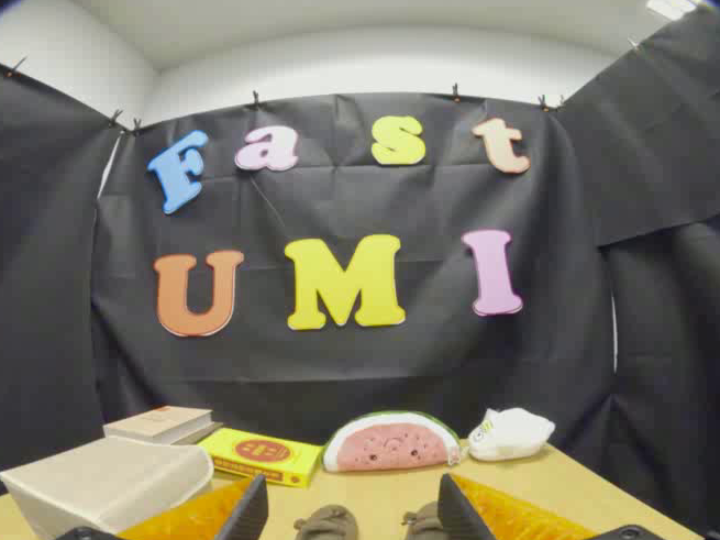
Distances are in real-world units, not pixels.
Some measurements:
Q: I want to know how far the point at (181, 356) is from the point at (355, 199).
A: approximately 32.5 inches
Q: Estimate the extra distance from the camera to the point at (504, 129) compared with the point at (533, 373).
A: approximately 9.4 inches
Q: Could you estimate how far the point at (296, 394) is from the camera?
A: approximately 38.8 inches
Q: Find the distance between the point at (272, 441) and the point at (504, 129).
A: approximately 56.8 inches
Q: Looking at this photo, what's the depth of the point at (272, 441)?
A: approximately 28.0 inches
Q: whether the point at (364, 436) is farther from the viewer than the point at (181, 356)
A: no
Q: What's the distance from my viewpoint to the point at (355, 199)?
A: approximately 45.7 inches
